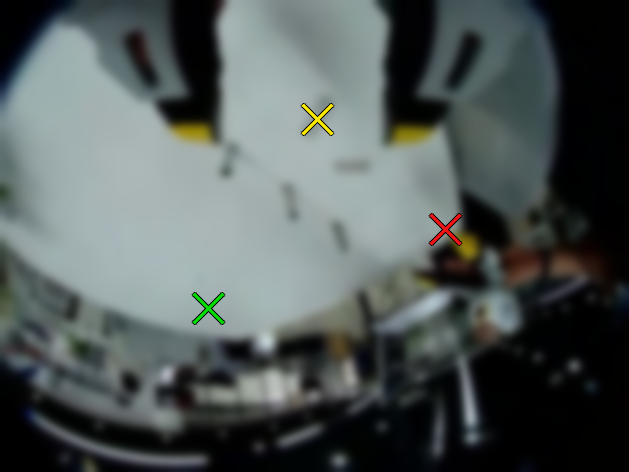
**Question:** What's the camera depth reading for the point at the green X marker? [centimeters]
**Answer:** 60.5

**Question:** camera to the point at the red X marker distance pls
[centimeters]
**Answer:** 48.2

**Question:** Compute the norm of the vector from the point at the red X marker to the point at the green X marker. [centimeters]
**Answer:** 76.5

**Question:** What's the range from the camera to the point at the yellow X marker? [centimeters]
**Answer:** 22.4

